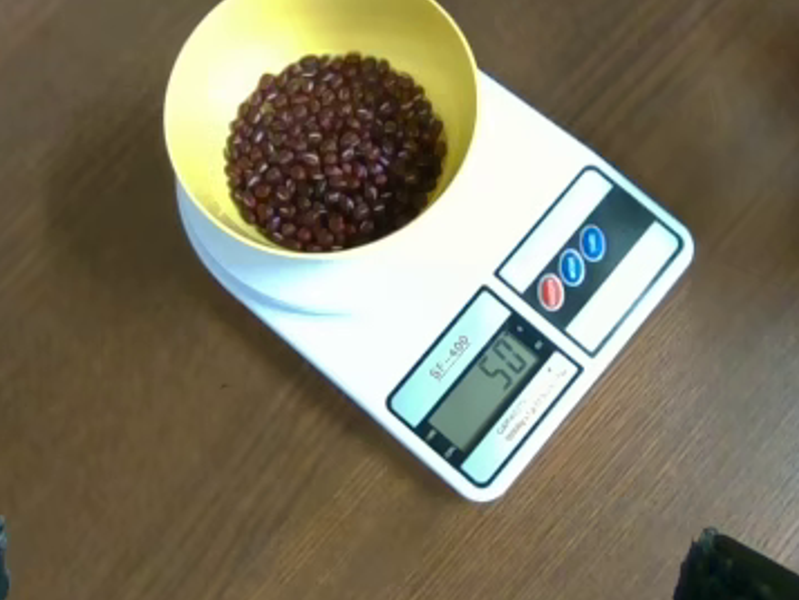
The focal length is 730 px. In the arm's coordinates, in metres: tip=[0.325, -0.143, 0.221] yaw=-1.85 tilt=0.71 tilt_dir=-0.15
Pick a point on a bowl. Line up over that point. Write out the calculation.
Bowl: pixel (318, 7)
Going straight down, the gripper lands at: (407, 518)
Gap right in the picture ≈ -0.031 m
Gap up in the picture ≈ 0.203 m
Picture right, in the arm's axes = (cos(yaw), sin(yaw)) = (cos(-1.85), sin(-1.85)) = (-0.276, -0.961)
Picture up, in the arm's axes = (-sin(yaw), cos(yaw)) = (0.961, -0.276)
Move = gap right · picture right + gap up · picture up = -0.031 · (-0.276, -0.961) + 0.203 · (0.961, -0.276) = (0.204, -0.026) m
Target = tip + move = (0.325, -0.143) + (0.204, -0.026) = (0.529, -0.169) m
Distance to move = √(0.204² + (-0.026)²) = 0.206 m
Lined up before moving (within 0.02 m)? 0.206 ≥ 0.02, so no
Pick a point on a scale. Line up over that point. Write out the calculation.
Scale: pixel (468, 334)
Going straight down, the gripper lands at: (407, 518)
Gap right in the picture ≈ 0.028 m
Gap up in the picture ≈ 0.077 m
Picture right, in the arm's axes = (cos(yaw), sin(yaw)) = (cos(-1.85), sin(-1.85)) = (-0.276, -0.961)
Picture up, in the arm's axes = (-sin(yaw), cos(yaw)) = (0.961, -0.276)
Move = gap right · picture right + gap up · picture up = 0.028 · (-0.276, -0.961) + 0.077 · (0.961, -0.276) = (0.066, -0.048) m
Target = tip + move = (0.325, -0.143) + (0.066, -0.048) = (0.391, -0.191) m
Distance to move = √(0.066² + (-0.048)²) = 0.082 m
Lined up before moving (within 0.02 m)? 0.082 ≥ 0.02, so no
